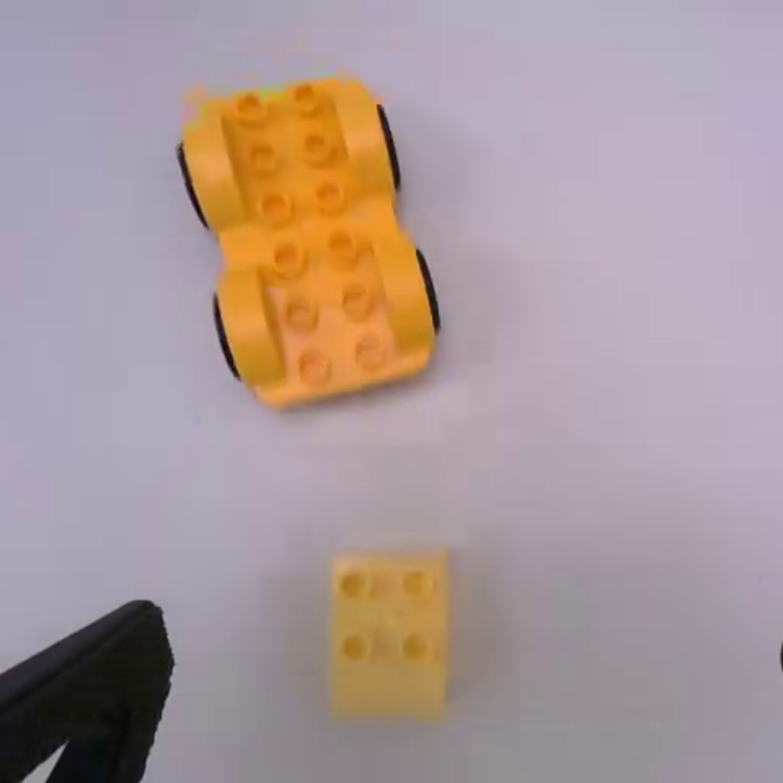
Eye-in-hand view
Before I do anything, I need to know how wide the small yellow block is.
The small yellow block has a width of 3.0 cm.
